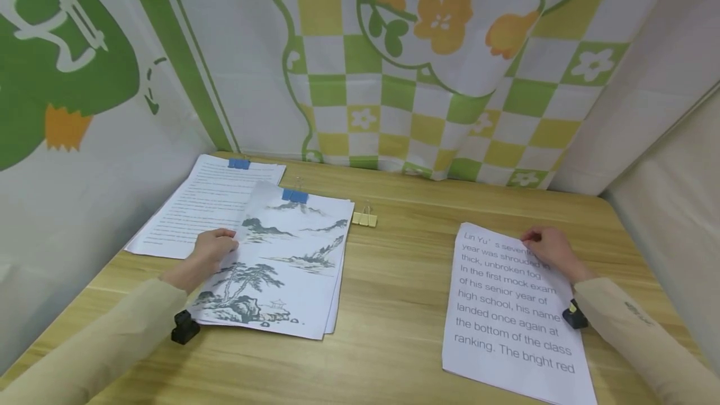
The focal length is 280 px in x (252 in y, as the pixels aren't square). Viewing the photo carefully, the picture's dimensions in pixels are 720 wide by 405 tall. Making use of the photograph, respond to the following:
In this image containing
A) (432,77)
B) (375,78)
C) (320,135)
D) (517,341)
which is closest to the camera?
(517,341)

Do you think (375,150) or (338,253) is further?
(375,150)

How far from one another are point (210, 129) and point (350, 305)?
1.886 ft

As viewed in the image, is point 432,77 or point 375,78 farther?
point 375,78

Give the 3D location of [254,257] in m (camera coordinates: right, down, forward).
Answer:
(-0.204, 0.110, 0.493)

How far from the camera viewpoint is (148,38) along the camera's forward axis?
53.0 centimetres

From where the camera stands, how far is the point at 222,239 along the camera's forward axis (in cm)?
45.3

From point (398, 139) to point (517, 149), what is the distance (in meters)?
0.259

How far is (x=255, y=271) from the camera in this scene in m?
0.472

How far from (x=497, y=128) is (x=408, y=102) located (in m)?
0.199

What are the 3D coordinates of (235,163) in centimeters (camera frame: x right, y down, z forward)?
(-32.7, -10.3, 67.9)

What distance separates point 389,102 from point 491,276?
1.413ft

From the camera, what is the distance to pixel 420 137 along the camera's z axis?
60.8cm

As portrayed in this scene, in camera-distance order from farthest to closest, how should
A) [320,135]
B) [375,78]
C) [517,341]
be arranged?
1. [320,135]
2. [375,78]
3. [517,341]

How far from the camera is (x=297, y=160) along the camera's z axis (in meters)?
0.703

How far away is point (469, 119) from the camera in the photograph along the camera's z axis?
542 mm

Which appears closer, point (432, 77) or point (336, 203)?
point (432, 77)

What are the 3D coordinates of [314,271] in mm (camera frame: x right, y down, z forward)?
(-96, 137, 490)

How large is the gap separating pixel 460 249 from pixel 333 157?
386 mm

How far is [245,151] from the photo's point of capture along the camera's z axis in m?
0.705

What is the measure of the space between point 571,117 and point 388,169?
38.8 centimetres

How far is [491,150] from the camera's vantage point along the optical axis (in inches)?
24.38

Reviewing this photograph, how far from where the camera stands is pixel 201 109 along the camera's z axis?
2.108 ft
